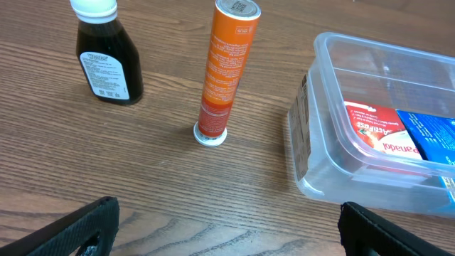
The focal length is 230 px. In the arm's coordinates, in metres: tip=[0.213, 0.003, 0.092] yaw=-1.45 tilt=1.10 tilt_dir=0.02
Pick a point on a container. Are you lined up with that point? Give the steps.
Container: at (320, 142)
Where the gripper would land if lowered straight down: (200, 250)
Offset right in the picture ≈ 0.078 m
Offset up in the picture ≈ 0.064 m
Picture right, in the arm's axes = (cos(yaw), sin(yaw)) = (cos(-1.45), sin(-1.45)) = (0.121, -0.993)
Picture up, in the arm's axes = (-sin(yaw), cos(yaw)) = (0.993, 0.121)
Move = offset right × picture right + offset up × picture up = 0.078 × (0.121, -0.993) + 0.064 × (0.993, 0.121) = (0.073, -0.070) m
New position = tip + move = (0.213, 0.003) + (0.073, -0.070) = (0.286, -0.067) m
Distance to move = √(0.073² + (-0.070)²) = 0.101 m
Lined up (within 0.02 m)? 0.101 ≥ 0.02, so no
